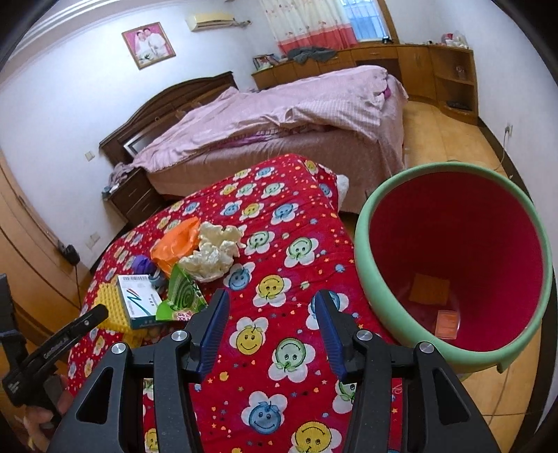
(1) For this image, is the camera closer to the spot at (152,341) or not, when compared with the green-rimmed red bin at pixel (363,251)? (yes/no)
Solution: no
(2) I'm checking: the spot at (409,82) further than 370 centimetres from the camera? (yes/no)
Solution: no
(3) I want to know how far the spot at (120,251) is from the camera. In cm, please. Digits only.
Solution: 42.1
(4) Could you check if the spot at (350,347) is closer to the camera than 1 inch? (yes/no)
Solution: no
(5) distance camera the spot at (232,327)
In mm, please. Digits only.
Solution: 191
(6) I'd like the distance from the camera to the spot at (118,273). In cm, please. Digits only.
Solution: 35.9
